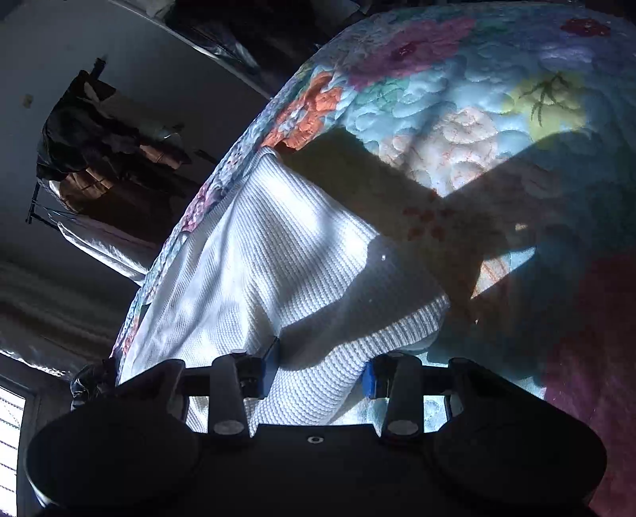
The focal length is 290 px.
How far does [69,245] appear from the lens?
939 mm

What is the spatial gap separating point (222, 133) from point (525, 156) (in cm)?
93.1

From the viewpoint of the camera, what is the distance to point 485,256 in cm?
12.0

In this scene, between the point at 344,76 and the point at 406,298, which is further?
the point at 344,76

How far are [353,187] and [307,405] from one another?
15.3 cm

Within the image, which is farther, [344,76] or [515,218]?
[344,76]

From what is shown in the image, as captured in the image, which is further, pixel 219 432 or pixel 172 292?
pixel 172 292

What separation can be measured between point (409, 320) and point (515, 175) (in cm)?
9.5

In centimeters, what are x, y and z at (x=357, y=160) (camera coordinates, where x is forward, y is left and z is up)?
(21.7, -3.3, 8.9)

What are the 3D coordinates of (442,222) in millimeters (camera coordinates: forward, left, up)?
(144, -67, 28)

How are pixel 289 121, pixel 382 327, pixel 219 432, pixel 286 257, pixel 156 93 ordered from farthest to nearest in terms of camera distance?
pixel 156 93 > pixel 289 121 > pixel 286 257 > pixel 382 327 > pixel 219 432

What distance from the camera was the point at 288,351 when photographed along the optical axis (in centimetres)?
13.7

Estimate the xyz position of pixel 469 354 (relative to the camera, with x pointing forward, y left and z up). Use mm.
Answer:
(110, -65, -33)

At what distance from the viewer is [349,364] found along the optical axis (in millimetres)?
110

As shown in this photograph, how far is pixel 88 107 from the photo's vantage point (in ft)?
1.860

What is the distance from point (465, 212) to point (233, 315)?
0.150 m

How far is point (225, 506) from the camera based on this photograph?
0.037 m

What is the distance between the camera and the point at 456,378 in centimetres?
7.7

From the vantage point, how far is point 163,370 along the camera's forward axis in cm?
8.2

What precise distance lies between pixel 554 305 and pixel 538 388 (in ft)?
0.109

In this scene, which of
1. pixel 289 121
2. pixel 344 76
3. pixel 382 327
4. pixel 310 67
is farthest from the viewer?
pixel 310 67

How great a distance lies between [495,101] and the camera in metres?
0.136

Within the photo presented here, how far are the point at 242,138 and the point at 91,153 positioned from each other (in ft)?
1.680
